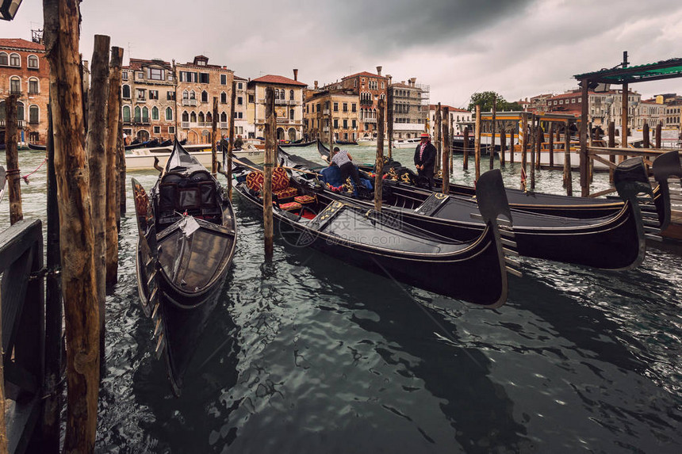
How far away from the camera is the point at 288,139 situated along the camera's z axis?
40000mm

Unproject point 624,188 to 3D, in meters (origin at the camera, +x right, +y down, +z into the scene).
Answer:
(3.01, -0.41, 4.02)

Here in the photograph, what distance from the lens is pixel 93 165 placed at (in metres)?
2.75

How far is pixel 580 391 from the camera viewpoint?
9.45ft

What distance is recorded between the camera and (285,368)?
3242mm

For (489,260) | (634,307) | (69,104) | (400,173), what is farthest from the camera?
(400,173)

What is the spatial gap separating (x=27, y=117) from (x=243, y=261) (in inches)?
1248

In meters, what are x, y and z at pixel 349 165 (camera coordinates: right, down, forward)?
(0.16, -1.20, 7.36)

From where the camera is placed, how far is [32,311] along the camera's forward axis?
212 centimetres

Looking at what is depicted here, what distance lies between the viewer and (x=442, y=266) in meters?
3.86

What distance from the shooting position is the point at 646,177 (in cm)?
377

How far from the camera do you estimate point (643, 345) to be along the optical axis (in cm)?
344

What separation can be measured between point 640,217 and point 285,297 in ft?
13.4

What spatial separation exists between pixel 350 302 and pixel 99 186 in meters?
2.81

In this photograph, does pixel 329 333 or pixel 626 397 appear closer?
pixel 626 397

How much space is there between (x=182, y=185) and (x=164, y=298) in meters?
3.90

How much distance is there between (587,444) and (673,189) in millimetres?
6928

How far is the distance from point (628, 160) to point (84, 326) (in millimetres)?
4841

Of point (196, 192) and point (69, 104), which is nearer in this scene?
point (69, 104)

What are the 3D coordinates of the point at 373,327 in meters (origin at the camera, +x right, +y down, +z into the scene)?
(0.34, 1.04, 3.92)

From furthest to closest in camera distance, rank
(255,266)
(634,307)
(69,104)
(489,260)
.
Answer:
(255,266)
(634,307)
(489,260)
(69,104)

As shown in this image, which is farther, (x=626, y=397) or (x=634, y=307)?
(x=634, y=307)

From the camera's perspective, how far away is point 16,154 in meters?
4.50
